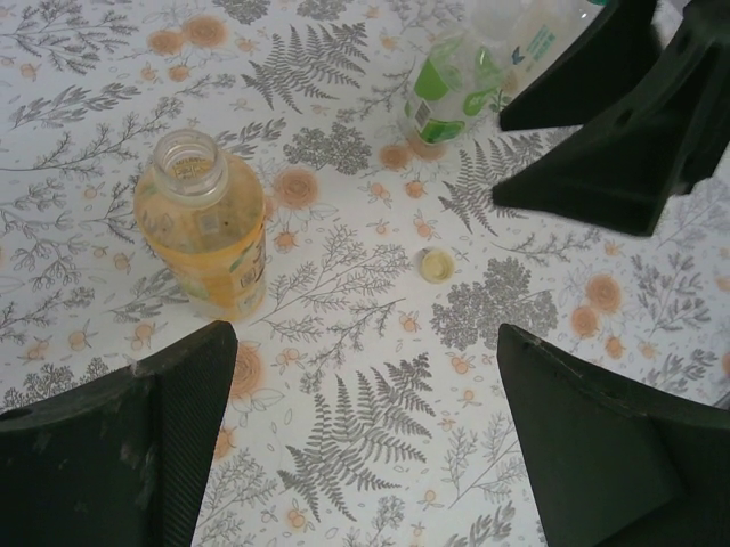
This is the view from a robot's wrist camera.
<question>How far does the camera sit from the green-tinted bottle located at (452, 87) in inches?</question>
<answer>14.6 inches</answer>
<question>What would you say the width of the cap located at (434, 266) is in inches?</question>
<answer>1.3 inches</answer>
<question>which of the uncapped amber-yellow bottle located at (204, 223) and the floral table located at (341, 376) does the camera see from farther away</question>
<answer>the floral table</answer>
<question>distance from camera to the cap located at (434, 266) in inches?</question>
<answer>16.6 inches</answer>
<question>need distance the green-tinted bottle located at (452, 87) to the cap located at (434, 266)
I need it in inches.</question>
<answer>6.2 inches</answer>
